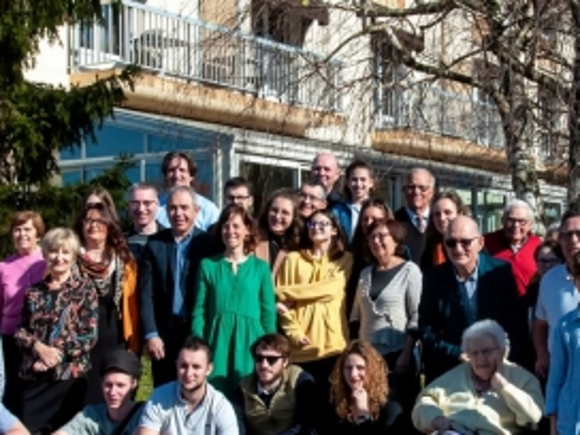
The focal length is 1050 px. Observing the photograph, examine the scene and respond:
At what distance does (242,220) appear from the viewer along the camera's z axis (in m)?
6.49

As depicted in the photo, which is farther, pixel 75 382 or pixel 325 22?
pixel 325 22

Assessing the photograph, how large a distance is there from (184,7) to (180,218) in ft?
30.4

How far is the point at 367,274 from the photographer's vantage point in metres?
6.45

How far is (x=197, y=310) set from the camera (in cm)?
654

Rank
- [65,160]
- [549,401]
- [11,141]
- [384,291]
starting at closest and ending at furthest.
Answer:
[549,401] < [384,291] < [11,141] < [65,160]

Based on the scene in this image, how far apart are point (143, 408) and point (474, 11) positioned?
7.00m

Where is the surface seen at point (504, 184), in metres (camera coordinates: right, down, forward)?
(4.47, -0.69, 21.70)

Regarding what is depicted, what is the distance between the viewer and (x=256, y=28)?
1333 cm

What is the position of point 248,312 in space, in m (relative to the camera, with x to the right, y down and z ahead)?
(-0.25, 0.58, 6.42)

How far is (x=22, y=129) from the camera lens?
10.7 metres

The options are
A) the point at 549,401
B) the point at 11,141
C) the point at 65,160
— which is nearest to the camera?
the point at 549,401

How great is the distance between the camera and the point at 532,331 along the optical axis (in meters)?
6.19

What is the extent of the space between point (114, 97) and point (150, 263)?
4479mm

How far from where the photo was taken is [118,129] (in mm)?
15891

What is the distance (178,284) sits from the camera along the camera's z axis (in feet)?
22.3

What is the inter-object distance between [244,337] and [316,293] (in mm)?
534

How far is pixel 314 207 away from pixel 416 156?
44.0 ft

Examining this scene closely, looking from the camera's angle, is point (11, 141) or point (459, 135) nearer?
point (11, 141)

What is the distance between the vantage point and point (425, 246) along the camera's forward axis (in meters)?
7.03

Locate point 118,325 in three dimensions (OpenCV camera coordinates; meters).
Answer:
(-1.08, 0.68, 6.65)

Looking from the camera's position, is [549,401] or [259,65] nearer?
[549,401]

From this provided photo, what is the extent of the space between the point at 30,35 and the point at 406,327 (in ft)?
20.2
